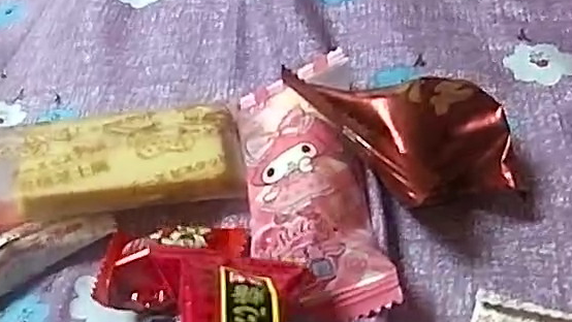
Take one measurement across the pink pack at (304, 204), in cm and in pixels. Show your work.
True span ≈ 3.1 cm
Opposite edges: (249, 224), (362, 185)
Apparent span = sqrt((362 - 249)^2 + (224 - 185)^2) = 120 px
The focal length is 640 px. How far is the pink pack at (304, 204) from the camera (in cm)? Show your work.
Depth = focal length * true span / apparent span = 640 * 3.1 / 120 = 16.5 cm
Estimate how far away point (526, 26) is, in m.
0.21
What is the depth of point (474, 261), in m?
0.15
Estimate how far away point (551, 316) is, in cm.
12.8
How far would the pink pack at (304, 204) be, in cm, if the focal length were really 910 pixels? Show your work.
Depth = focal length * true span / apparent span = 910 * 3.1 / 120 = 23.5 cm
